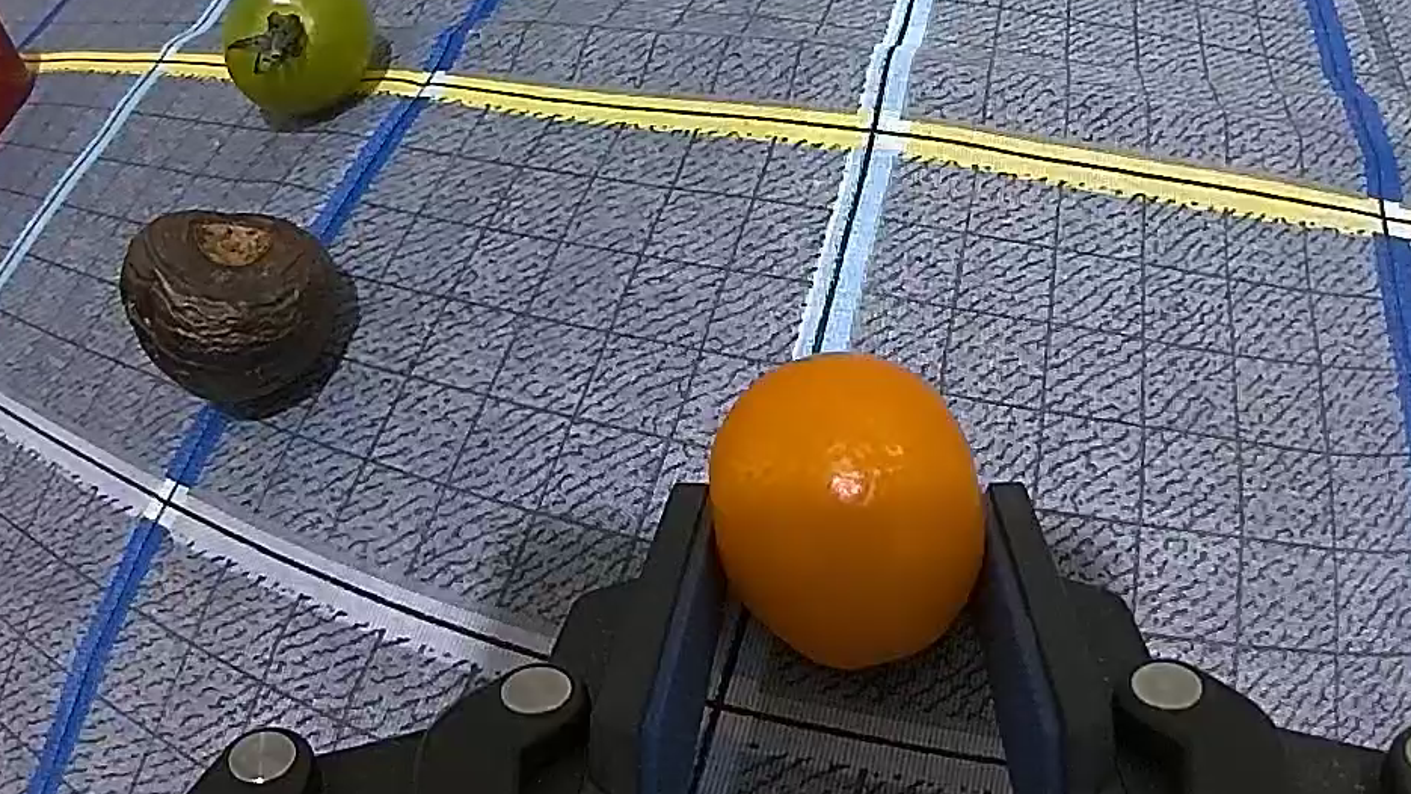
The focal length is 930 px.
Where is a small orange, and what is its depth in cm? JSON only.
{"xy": [845, 500], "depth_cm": 10.0}
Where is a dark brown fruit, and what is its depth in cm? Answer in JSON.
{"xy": [242, 308], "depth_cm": 12.6}
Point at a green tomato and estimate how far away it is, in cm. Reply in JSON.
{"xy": [301, 36], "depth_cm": 17.2}
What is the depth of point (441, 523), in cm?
13.0
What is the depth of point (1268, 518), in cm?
12.8
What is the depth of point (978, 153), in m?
0.178
